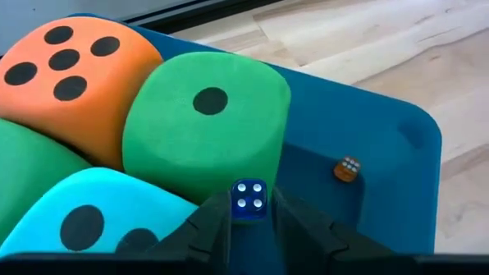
If someone pokes the right side of the orange-red die at (x=72, y=72) from the camera's perspective, does it slide closer or farther with respect to the bright green die at (x=207, y=118)?
farther

Would swinging the camera left bring the orange-red die at (x=72, y=72) closer to the middle of the image?
yes

Viewing this photo on a small screen that starts at the top and scrolls down, which of the bright green die at (x=207, y=118) or the orange-red die at (x=72, y=72) comes into view last?
the bright green die

Which is nearer to bumping into the top border of the picture: the bright green die at (x=207, y=118) or the orange-red die at (x=72, y=72)?
the orange-red die

